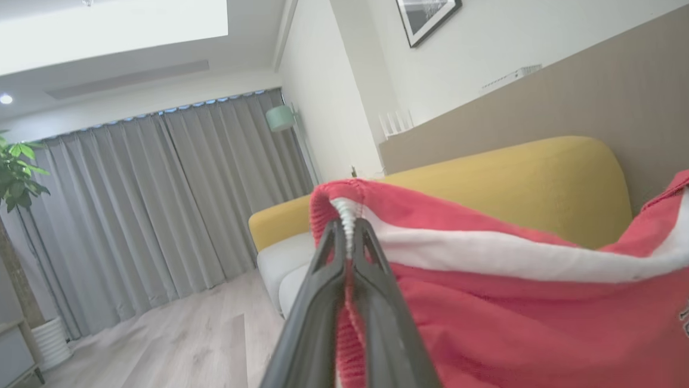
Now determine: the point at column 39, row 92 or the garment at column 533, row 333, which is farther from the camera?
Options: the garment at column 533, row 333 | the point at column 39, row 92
the point at column 39, row 92

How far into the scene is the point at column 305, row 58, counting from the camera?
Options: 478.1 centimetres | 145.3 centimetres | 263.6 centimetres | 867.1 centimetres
263.6 centimetres

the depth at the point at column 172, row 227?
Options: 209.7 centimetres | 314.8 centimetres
314.8 centimetres

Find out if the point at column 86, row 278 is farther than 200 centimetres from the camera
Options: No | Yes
Yes

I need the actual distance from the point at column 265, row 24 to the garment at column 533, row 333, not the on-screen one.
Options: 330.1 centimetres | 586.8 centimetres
330.1 centimetres

